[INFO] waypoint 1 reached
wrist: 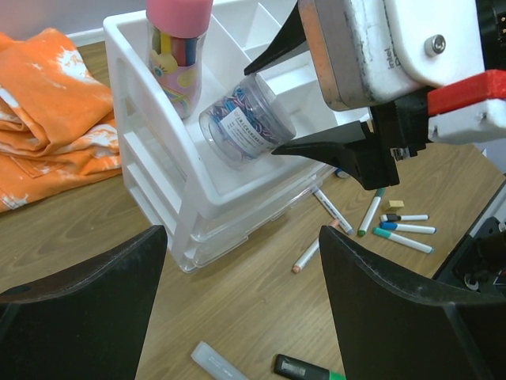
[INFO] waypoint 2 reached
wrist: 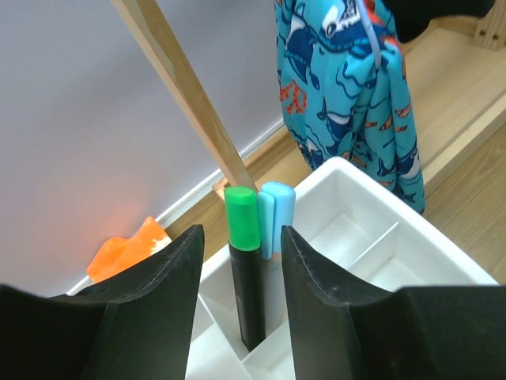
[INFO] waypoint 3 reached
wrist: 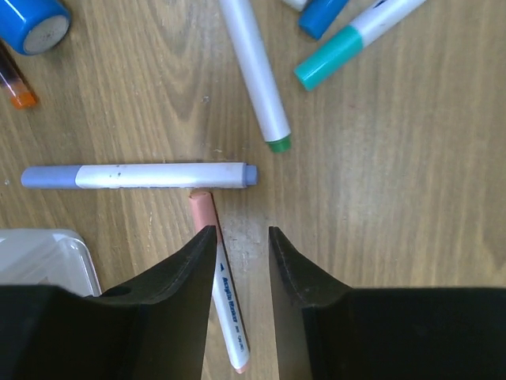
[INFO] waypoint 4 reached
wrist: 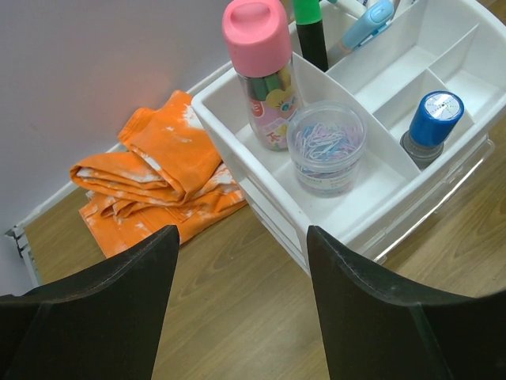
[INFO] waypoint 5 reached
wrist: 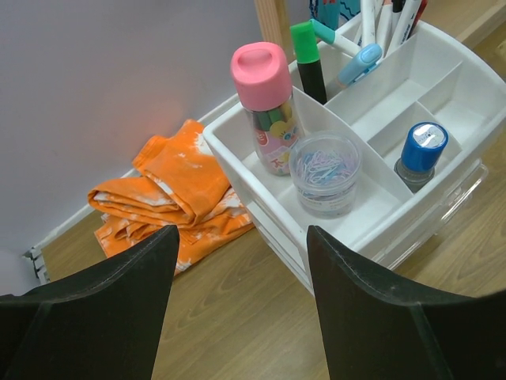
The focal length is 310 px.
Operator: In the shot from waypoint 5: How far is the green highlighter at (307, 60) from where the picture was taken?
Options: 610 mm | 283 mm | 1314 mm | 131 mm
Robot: 283 mm
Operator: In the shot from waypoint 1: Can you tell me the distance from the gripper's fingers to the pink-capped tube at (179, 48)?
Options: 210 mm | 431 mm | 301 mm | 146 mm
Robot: 146 mm
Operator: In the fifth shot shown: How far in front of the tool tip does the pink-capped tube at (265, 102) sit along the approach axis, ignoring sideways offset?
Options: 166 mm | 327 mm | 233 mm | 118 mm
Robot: 118 mm
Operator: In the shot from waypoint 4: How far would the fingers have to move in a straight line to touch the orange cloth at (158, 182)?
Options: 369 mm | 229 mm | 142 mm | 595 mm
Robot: 369 mm
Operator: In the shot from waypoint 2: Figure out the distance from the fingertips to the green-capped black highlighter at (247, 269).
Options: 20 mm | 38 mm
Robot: 38 mm
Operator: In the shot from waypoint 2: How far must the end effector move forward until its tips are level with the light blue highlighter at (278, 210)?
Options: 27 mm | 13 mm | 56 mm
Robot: 27 mm
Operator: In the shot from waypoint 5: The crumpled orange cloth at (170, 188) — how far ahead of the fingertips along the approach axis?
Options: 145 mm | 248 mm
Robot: 248 mm
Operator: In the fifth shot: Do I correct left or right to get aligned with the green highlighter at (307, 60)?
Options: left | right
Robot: right
